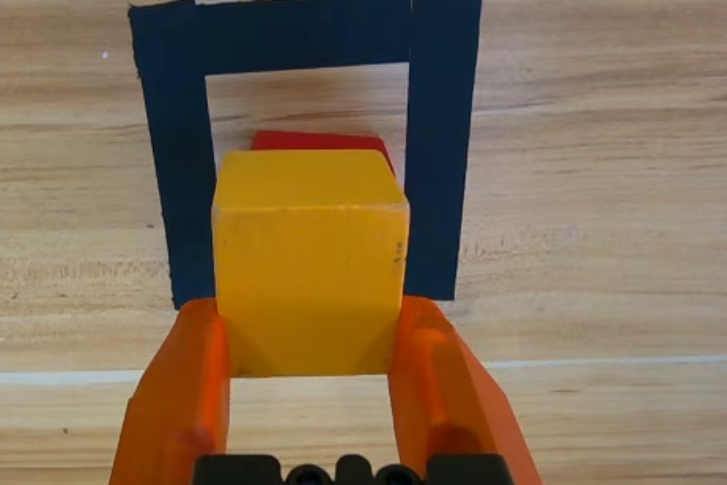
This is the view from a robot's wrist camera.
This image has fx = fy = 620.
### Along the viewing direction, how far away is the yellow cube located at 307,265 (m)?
0.128 m

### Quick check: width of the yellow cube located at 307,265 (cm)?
3.9 cm

